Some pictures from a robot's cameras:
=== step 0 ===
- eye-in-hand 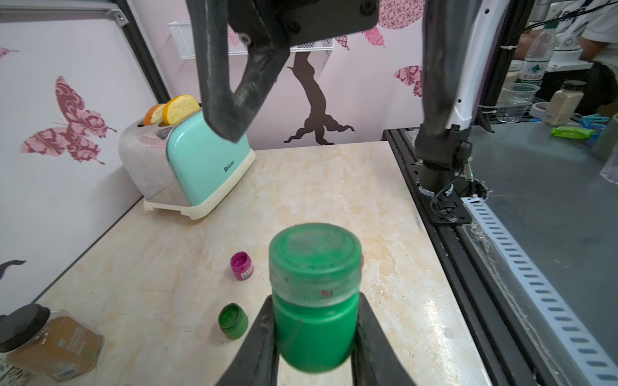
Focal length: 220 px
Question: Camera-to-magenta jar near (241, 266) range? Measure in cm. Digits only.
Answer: 35.2

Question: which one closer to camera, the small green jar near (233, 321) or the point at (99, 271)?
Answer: small green jar near (233, 321)

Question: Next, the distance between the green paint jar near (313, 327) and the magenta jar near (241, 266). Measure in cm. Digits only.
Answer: 31.5

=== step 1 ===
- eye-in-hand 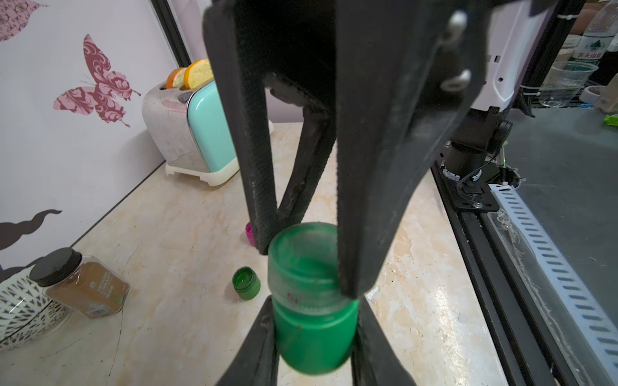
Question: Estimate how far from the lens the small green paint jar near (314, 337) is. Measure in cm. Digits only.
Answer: 6.9

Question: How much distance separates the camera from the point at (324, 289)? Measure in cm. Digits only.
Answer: 6.5

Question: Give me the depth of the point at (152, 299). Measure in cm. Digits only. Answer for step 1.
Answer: 32.8

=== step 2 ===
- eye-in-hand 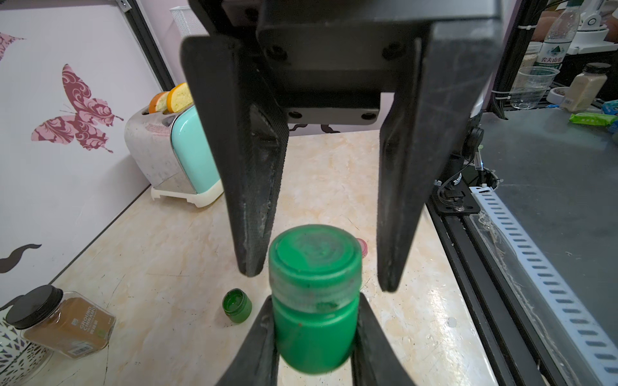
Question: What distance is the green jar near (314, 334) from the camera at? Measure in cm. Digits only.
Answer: 6.9

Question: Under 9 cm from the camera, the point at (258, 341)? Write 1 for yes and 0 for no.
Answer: 1

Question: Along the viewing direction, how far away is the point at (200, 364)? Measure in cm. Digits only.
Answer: 27.5

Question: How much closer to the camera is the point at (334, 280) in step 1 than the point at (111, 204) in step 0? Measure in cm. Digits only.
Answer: 50.0

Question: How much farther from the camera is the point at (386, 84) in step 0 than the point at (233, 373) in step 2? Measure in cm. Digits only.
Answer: 62.8

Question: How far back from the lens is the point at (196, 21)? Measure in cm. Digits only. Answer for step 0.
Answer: 7.7

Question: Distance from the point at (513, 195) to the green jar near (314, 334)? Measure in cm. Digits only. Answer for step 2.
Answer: 52.4

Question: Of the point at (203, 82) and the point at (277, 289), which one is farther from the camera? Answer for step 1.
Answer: point at (203, 82)

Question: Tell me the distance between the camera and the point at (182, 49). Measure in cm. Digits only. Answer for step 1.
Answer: 69.9

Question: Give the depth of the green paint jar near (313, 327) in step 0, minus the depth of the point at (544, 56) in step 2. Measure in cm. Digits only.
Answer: -65.4

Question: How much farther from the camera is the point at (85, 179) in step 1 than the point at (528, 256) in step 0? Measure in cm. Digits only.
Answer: 13.8

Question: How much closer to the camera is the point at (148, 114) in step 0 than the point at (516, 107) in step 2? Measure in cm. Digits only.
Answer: 20.5

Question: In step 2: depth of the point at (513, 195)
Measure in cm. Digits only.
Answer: 41.7

